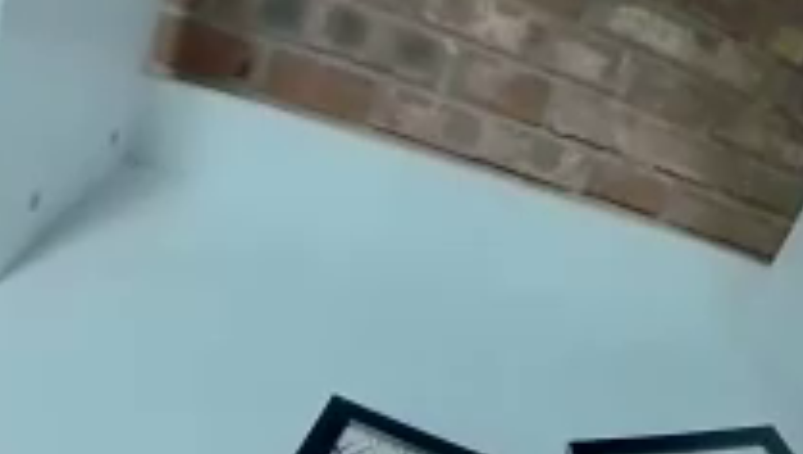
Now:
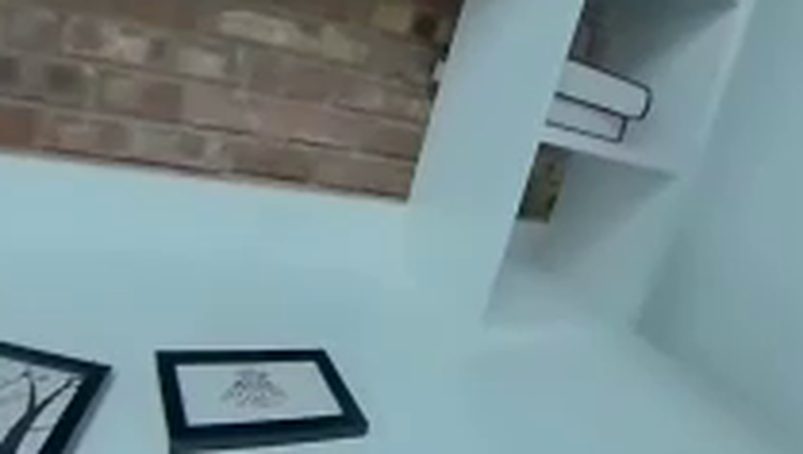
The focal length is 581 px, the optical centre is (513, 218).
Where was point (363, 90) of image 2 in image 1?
[742, 122]
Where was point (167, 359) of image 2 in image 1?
[586, 452]
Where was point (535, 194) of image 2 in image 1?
out of view
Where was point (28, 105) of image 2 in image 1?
[370, 75]
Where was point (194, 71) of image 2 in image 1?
[569, 68]
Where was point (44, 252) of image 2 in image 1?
[379, 259]
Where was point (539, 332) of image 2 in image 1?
out of view
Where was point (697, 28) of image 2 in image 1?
out of view
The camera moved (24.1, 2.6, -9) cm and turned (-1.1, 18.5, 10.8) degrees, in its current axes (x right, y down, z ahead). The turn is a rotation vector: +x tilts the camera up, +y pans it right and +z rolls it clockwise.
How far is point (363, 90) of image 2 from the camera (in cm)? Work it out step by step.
Match in image 1: (742, 122)
Lens distortion: too large to triangulate
Estimated depth ~ 81.6 cm
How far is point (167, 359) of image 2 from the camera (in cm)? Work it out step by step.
Match in image 1: (586, 452)
Lens distortion: too large to triangulate
Estimated depth ~ 43.9 cm
